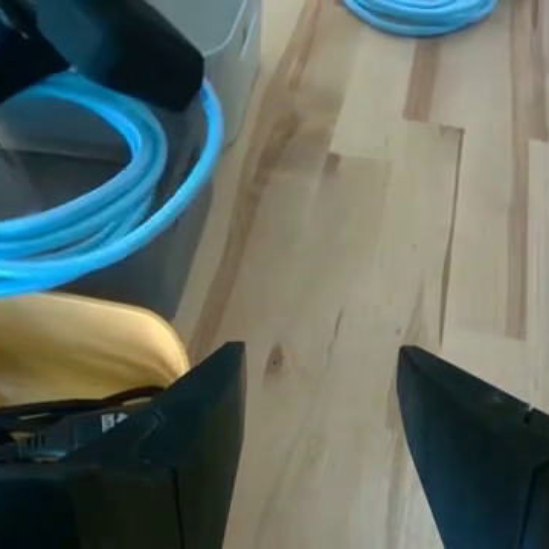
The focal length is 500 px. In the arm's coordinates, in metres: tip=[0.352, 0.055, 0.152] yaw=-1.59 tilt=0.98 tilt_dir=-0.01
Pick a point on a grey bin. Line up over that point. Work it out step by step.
Grey bin: pixel (185, 232)
Where the gripper would land: (307, 505)
Offset right in the picture ≈ -0.070 m
Offset up in the picture ≈ 0.154 m
Picture right, in the arm's axes = (cos(yaw), sin(yaw)) = (cos(-1.59), sin(-1.59)) = (-0.019, -1.000)
Picture up, in the arm's axes = (-sin(yaw), cos(yaw)) = (1.000, -0.019)
Move = offset right * picture right + offset up * picture up = -0.070 * (-0.019, -1.000) + 0.154 * (1.000, -0.019) = (0.155, 0.067) m
New position = tip + move = (0.352, 0.055) + (0.155, 0.067) = (0.507, 0.122) m
Distance to move = sqrt(0.155^2 + 0.067^2) = 0.169 m
Lined up before moving (within 0.02 m)? 0.169 >= 0.02, so no
